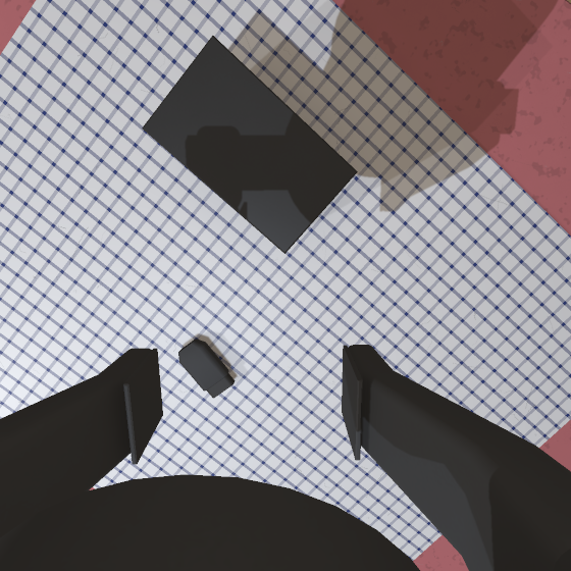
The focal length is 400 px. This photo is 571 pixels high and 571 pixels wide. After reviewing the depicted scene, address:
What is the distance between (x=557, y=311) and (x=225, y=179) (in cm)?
23.8

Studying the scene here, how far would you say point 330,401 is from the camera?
0.284 meters

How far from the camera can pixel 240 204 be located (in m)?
0.186

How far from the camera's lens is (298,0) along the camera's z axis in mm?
233

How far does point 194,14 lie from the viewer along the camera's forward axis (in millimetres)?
234

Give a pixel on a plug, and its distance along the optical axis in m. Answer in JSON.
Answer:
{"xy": [205, 367], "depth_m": 0.268}

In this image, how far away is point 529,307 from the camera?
27.0 cm

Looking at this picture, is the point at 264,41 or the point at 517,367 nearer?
the point at 264,41

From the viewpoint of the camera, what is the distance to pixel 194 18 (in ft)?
0.770

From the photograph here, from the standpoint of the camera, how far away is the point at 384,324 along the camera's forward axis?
0.273 metres

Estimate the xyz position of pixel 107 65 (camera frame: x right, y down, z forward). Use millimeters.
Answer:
(-107, -132, 240)

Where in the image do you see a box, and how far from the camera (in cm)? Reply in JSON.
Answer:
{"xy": [249, 146], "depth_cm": 18.0}

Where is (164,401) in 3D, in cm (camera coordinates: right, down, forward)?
(-8.6, 8.3, 28.5)

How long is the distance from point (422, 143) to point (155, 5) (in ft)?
0.587

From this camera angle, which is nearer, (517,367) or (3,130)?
(3,130)

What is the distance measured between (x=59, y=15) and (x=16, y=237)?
5.39 inches

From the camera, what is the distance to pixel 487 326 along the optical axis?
0.273 metres

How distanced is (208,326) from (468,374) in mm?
185
